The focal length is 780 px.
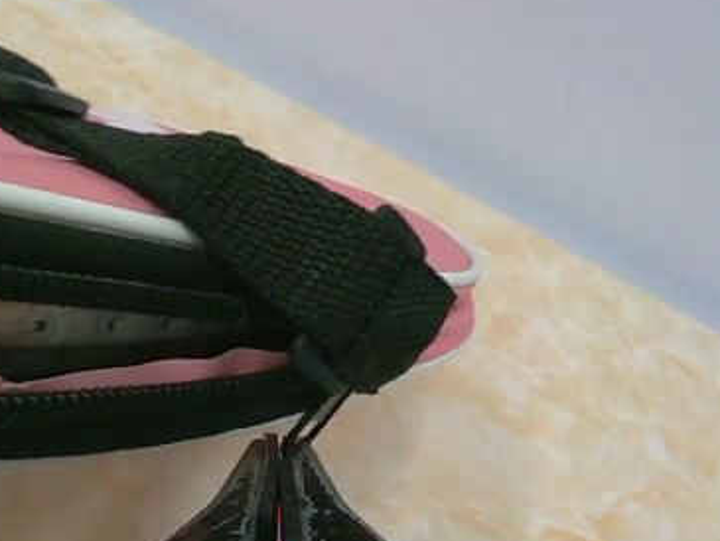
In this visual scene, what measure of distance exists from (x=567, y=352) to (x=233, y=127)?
0.18m

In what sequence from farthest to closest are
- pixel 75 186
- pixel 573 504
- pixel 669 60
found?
pixel 669 60, pixel 573 504, pixel 75 186

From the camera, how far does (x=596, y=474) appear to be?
1.000 feet

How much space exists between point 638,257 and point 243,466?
34.3cm

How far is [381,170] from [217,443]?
0.19m

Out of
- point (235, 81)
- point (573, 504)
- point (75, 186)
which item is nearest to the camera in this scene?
point (75, 186)

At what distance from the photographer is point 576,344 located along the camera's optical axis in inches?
14.12

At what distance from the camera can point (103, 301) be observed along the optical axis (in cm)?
9.5

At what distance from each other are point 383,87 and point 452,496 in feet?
0.73

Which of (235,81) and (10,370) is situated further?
(235,81)

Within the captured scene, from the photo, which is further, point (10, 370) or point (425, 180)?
point (425, 180)

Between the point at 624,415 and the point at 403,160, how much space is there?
0.17 metres

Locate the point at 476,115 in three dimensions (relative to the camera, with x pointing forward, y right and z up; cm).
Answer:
(40.5, 5.8, 7.7)

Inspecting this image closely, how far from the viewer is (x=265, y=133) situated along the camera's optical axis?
37.6 centimetres

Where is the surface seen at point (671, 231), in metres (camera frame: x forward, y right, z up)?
(0.410, 0.158, 0.019)

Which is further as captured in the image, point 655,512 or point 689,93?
point 689,93

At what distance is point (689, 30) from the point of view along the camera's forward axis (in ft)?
1.17

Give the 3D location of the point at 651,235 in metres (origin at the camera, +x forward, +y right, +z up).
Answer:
(0.414, 0.150, 0.017)

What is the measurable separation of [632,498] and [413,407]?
0.10 metres

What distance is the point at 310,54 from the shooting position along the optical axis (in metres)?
0.41

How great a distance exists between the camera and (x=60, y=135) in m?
0.10

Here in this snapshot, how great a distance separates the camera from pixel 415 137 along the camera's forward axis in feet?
1.37

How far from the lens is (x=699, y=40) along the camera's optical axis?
0.36 m
